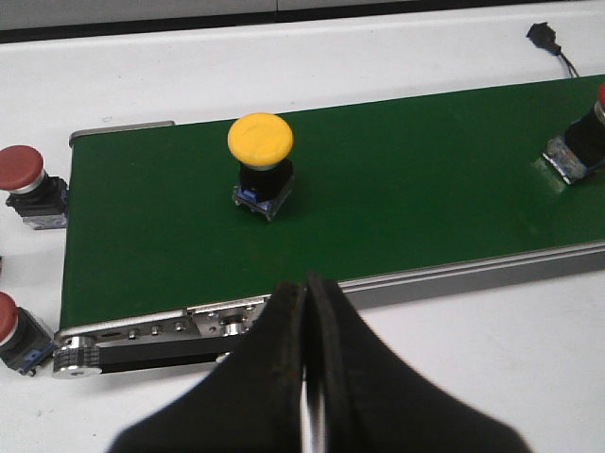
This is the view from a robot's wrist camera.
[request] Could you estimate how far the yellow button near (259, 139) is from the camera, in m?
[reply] 0.264
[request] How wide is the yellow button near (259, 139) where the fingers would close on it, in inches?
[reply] 1.5
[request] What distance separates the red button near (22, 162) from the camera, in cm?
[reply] 33.4
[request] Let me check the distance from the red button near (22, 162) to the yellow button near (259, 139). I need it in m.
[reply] 0.189
